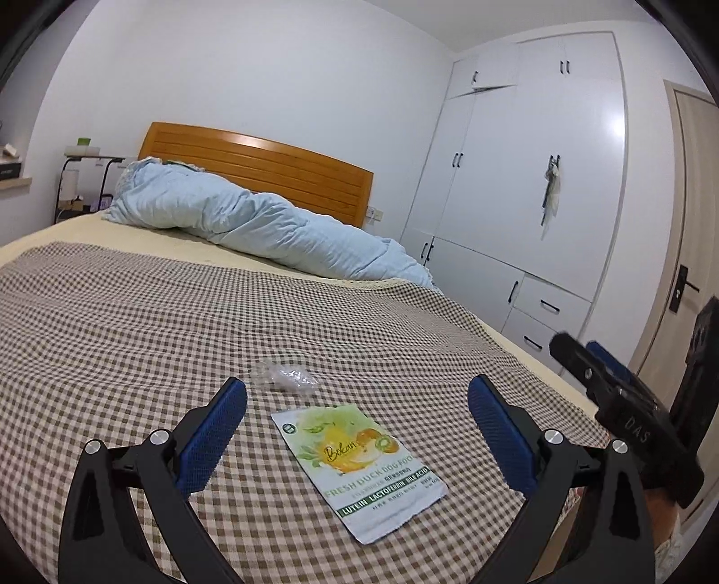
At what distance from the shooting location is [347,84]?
1698mm

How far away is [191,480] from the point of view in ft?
0.197

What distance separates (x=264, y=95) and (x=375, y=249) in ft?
5.208

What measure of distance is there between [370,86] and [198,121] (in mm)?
1377

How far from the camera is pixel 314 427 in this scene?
28.1cm

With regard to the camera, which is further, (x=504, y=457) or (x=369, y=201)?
(x=369, y=201)

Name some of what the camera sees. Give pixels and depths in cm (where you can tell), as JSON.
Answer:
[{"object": "bed", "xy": [113, 315]}, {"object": "packet", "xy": [360, 470], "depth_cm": 23.8}]

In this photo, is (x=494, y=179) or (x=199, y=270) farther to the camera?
(x=494, y=179)

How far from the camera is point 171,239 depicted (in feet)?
2.834

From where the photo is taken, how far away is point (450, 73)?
189.1 cm

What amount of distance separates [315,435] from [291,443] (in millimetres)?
30

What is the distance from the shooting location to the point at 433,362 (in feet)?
1.774

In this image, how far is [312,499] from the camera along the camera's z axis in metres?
0.193

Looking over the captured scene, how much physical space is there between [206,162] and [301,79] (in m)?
0.952

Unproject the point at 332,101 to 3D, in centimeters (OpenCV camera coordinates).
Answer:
(-17.7, -154.9, 172.6)

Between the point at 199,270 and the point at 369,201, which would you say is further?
the point at 369,201

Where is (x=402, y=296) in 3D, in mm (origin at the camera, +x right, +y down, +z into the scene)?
(164, -21, 954)

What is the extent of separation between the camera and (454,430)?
1.173 ft
